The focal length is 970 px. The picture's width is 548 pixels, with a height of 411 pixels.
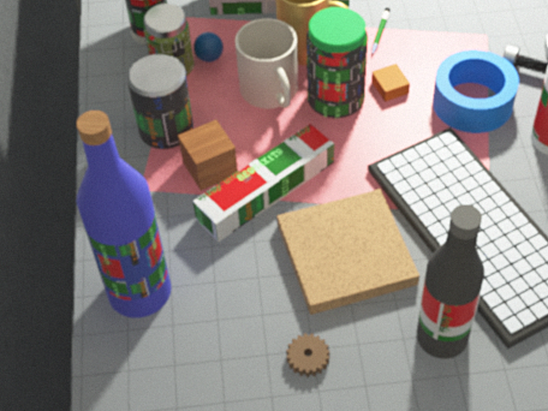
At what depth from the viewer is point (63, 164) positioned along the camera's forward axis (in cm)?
195.6

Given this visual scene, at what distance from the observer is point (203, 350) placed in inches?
43.89

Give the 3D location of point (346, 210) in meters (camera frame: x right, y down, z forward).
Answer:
(0.090, 0.007, 1.198)

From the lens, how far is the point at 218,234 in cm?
119.1

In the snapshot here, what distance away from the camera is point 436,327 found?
3.437 ft

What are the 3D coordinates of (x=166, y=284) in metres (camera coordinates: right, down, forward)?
(-0.125, 0.092, 1.137)

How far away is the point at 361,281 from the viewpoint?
1136 mm

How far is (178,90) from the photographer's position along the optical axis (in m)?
1.221

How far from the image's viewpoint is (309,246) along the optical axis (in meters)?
1.168

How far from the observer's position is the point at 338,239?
46.18 inches

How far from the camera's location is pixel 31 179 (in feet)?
5.407

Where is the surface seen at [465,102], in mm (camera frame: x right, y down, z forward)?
(250, -134, 1262)
